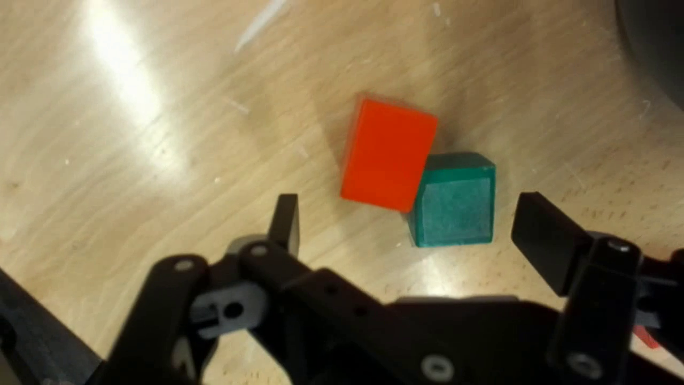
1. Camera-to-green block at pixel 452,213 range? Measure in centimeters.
15.7 cm
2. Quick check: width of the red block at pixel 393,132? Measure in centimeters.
2.8 cm
